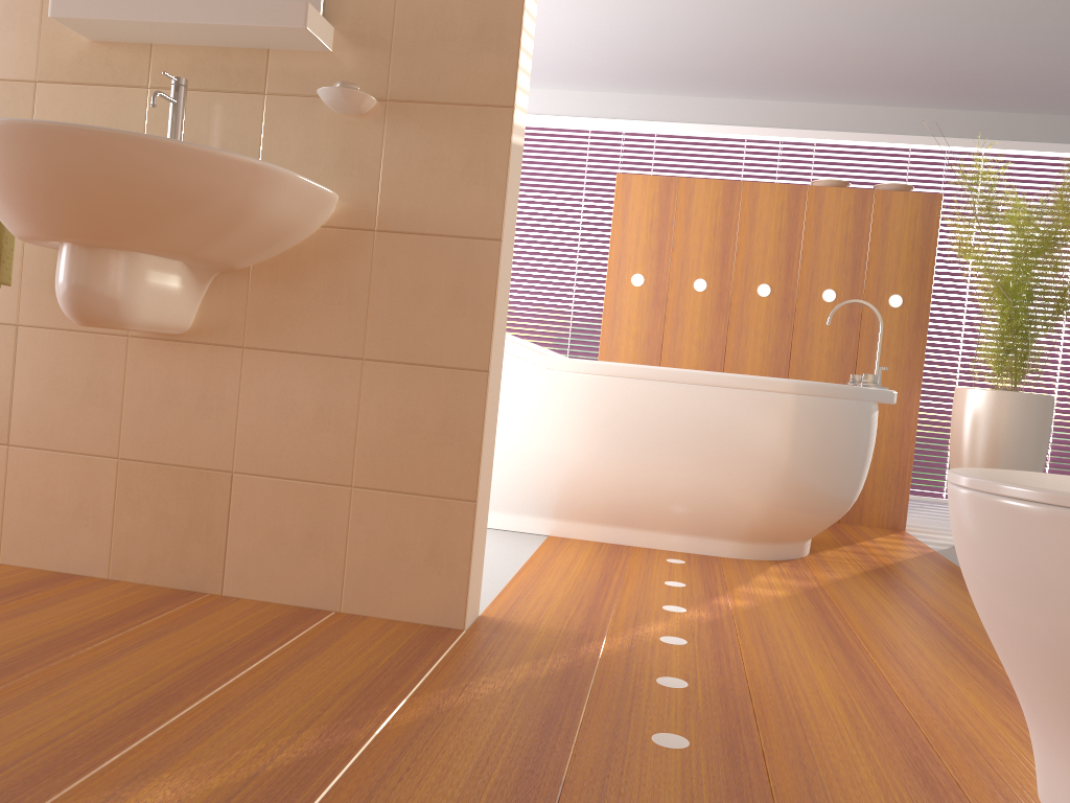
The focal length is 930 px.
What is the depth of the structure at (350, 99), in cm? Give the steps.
Edges: (317, 94), (376, 102)
Real size ≈ 12.2 cm
Apparent size = √((376 - 317)² + (102 - 94)²) = 60 px
Distance = focal length × real size / apparent size = 930 × 12.2 / 60 = 189.1 cm
